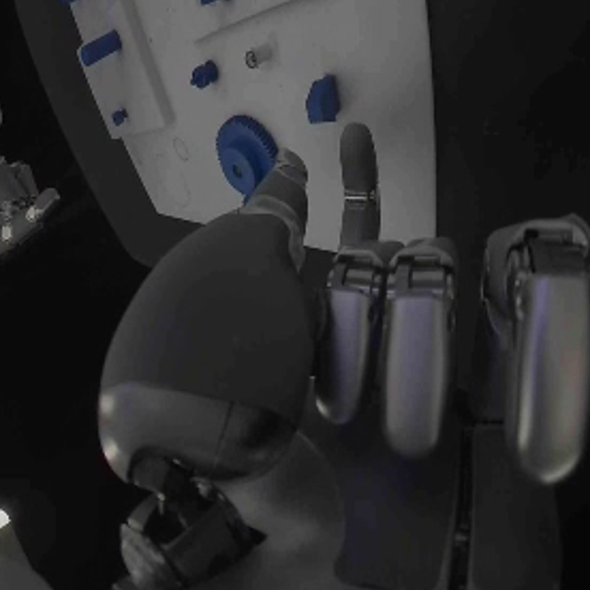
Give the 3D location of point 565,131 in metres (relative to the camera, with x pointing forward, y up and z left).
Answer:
(0.096, 0.057, -0.137)

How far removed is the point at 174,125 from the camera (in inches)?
9.55

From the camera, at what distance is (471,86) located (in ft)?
0.366

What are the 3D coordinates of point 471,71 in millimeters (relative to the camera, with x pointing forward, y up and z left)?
(107, 84, -88)

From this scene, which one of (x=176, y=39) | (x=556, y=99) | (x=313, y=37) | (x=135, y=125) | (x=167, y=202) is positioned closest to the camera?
(x=556, y=99)

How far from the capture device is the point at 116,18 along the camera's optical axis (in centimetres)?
17.5

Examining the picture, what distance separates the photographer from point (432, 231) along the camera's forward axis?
0.574 feet

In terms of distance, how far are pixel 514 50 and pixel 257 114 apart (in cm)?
16.4

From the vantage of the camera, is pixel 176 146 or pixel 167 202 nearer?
pixel 176 146

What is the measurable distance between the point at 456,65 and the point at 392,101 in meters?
0.038

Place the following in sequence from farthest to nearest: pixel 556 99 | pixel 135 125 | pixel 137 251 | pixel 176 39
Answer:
pixel 137 251 → pixel 135 125 → pixel 176 39 → pixel 556 99

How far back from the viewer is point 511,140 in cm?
11.6

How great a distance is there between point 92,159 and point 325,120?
491 millimetres

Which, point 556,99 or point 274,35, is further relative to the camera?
point 274,35

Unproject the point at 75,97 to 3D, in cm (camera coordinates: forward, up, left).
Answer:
(33.7, 22.8, 35.5)

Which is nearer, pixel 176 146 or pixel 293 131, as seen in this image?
pixel 293 131

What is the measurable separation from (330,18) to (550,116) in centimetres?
12.3

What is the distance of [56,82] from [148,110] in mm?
341

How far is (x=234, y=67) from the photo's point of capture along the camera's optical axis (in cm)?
17.1

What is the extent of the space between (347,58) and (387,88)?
1.02 inches

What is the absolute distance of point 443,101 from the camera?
0.124 metres

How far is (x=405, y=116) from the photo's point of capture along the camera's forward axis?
136mm

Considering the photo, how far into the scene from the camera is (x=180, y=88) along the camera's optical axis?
0.207 metres
